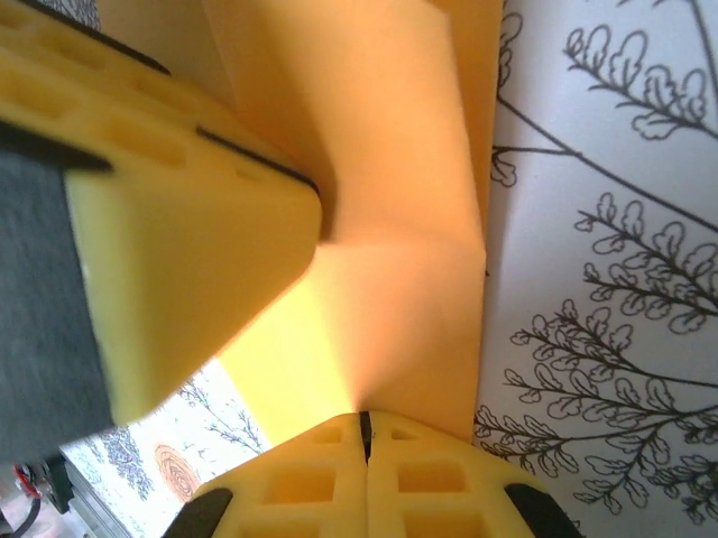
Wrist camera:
the paper at (393,224) z-depth = 2.8 in
pixel (36,512) observed depth = 15.0 in
deeper of pixel (192,238) and pixel (444,389) = Pixel (444,389)
